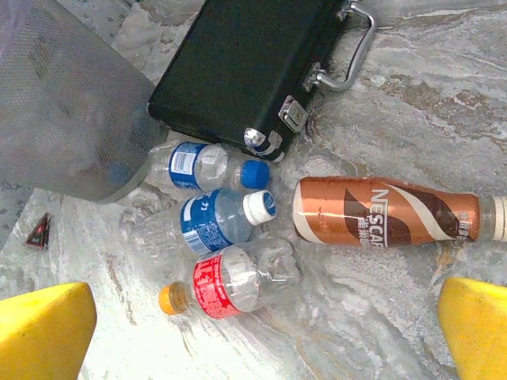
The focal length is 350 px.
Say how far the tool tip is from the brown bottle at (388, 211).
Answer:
18.9 centimetres
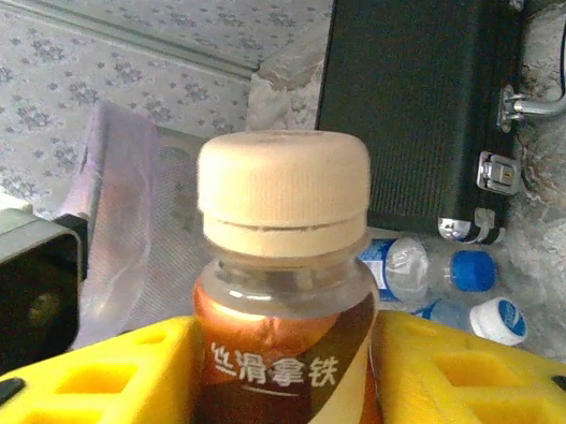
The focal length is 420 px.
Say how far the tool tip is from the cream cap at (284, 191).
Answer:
4.1 centimetres
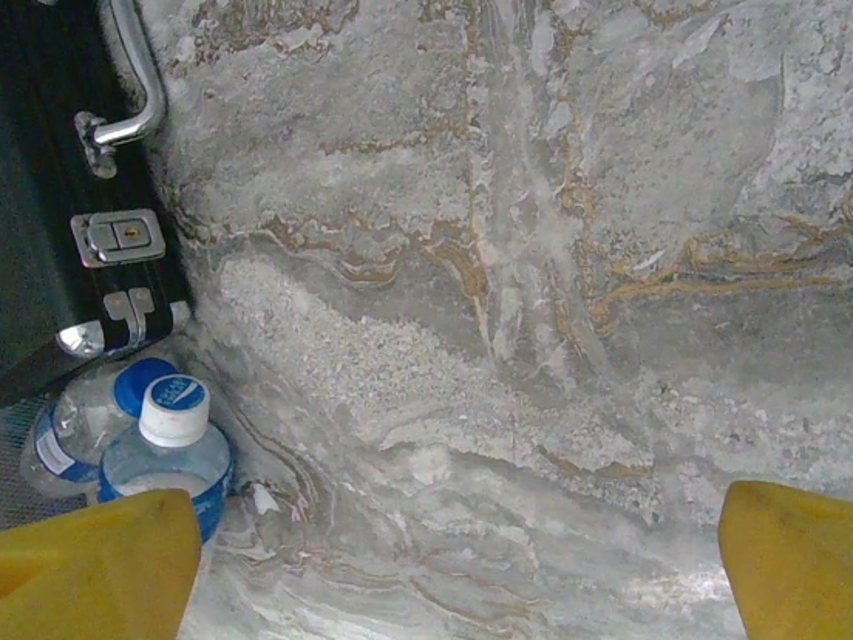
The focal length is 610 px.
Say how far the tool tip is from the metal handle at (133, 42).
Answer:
30.5 centimetres
